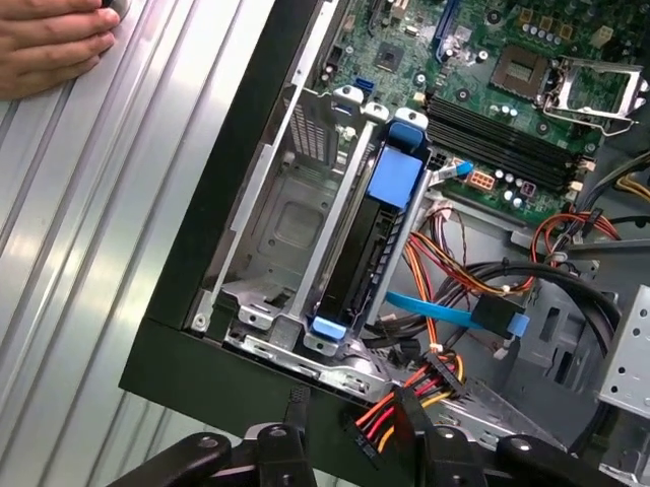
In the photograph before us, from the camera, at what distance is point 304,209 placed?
363 mm

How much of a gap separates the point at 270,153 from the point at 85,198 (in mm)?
259

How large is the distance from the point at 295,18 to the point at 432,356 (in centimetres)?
17.4

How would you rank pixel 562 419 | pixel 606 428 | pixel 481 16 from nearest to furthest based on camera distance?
1. pixel 606 428
2. pixel 562 419
3. pixel 481 16

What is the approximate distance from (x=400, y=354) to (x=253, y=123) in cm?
19.7

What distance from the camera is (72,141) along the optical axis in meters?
0.368

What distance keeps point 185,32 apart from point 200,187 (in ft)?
0.858

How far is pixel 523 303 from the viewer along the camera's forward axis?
302mm

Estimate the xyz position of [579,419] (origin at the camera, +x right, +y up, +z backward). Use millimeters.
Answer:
(161, -108, -251)

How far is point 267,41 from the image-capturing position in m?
0.191

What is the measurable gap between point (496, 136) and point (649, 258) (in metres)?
0.151

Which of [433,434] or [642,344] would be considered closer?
[433,434]

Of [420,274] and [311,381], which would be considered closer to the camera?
[311,381]

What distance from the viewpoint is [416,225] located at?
1.179 ft

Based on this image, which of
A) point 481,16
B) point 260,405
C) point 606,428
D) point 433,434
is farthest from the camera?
point 481,16

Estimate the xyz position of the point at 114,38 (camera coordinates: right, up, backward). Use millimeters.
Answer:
(-196, 197, -370)

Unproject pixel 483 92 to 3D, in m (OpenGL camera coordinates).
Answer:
(0.140, 0.138, -0.352)

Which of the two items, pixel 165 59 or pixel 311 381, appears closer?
pixel 311 381

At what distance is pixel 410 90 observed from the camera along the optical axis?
0.352 m

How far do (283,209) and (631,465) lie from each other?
0.291 metres

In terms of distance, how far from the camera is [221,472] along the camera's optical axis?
0.097m

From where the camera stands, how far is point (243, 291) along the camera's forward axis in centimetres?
23.0

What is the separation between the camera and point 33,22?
322 millimetres
